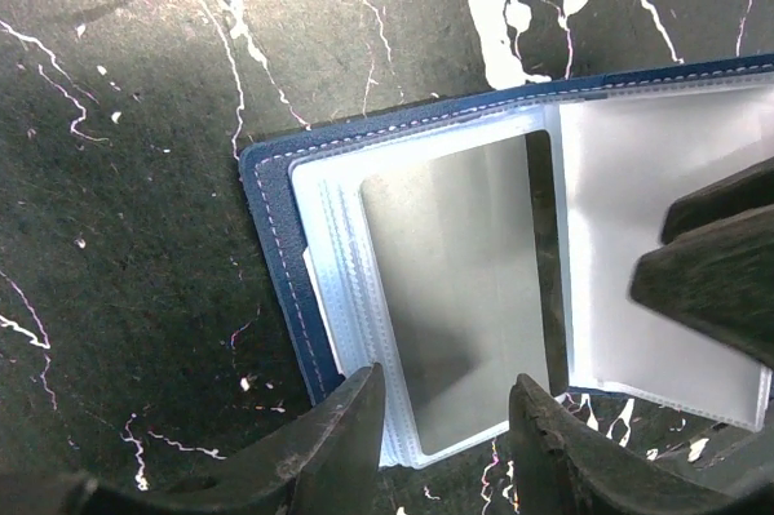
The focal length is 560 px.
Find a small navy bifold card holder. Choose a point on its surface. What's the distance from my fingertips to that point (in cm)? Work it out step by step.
Where the fingertips would meet: at (442, 381), depth ≈ 14.9 cm
Small navy bifold card holder: at (459, 216), depth ≈ 14.6 cm
Forward = object depth - fingertip depth = 14.6 - 14.9 = -0.3 cm
Right of the fingertips ≈ 0.4 cm
Down from the fingertips ≈ -4.3 cm
Distance = sqrt(forward^2 + right^2 + down^2) = sqrt((-0.3)^2 + 0.4^2 + (-4.3)^2) = 4.3 cm
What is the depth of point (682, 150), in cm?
14.5
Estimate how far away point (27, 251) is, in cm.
12.1
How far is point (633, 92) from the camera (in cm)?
15.0
